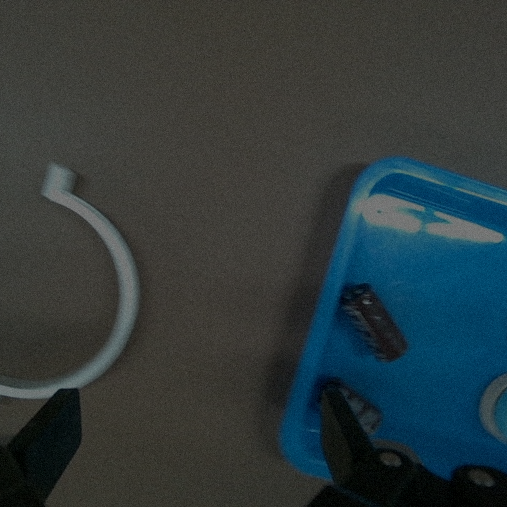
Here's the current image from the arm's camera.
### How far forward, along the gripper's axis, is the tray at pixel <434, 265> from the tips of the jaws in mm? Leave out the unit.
194

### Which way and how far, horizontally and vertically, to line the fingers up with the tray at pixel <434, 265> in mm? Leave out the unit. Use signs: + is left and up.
[-191, 39]

